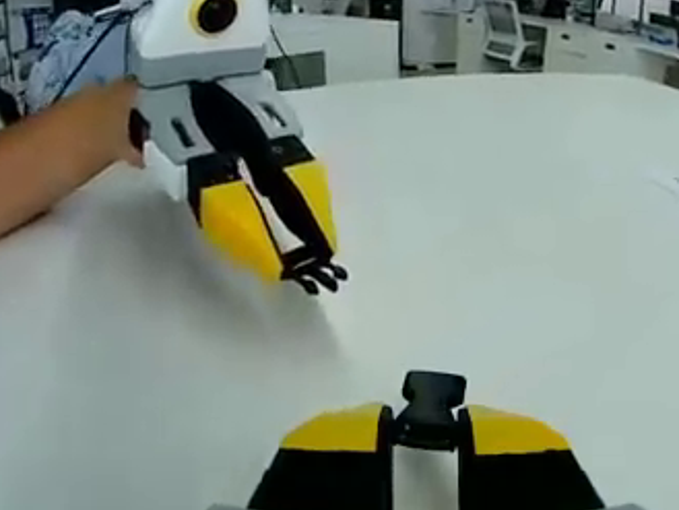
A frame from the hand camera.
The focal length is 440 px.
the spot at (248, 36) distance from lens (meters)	0.221
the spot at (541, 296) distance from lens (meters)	0.205
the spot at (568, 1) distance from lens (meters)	3.612
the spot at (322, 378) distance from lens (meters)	0.175
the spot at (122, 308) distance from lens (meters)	0.219
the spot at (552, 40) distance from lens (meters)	2.570
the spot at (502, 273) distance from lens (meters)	0.226
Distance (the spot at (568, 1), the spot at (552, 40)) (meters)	1.814
